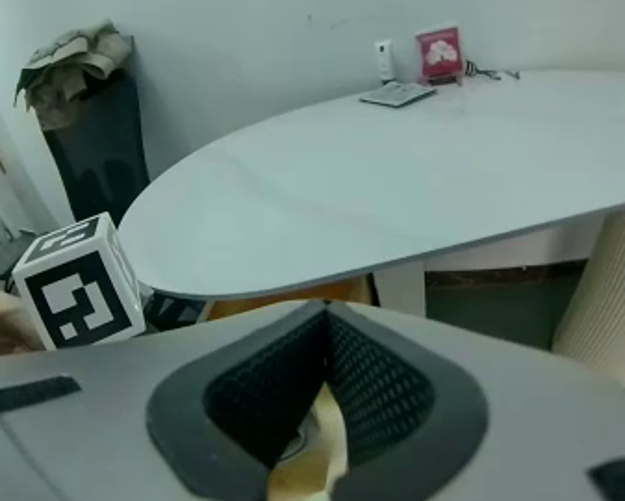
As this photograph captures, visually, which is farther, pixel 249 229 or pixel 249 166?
pixel 249 166

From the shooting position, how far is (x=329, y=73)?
1.976ft

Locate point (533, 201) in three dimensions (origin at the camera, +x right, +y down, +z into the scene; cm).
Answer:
(18.8, -3.1, 20.0)

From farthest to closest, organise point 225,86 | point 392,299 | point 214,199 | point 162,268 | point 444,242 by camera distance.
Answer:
1. point 225,86
2. point 392,299
3. point 214,199
4. point 162,268
5. point 444,242

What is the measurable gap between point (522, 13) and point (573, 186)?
52.2 cm

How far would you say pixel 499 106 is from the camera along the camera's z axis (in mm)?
350

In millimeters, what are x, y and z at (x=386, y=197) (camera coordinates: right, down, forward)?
(73, -50, 265)

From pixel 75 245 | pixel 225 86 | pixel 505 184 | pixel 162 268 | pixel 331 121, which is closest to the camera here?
pixel 75 245

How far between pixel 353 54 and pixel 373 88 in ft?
0.321

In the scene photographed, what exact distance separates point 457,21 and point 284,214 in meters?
0.584

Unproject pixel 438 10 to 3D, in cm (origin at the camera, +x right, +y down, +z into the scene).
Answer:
(28.1, -50.6, 42.6)

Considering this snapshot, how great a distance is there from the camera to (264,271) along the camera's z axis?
23.7cm

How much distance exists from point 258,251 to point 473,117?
0.356 meters

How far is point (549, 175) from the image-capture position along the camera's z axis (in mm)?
213

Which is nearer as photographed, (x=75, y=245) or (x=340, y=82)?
(x=75, y=245)

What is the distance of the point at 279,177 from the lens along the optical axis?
1.188 feet

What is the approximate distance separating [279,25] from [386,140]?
487 millimetres

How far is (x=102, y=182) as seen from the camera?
852 millimetres

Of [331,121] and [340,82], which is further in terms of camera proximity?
[340,82]

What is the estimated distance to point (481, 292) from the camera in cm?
94.1

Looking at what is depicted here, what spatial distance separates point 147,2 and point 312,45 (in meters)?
0.592

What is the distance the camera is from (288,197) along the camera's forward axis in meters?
0.316

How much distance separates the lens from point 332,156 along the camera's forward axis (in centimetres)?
36.5
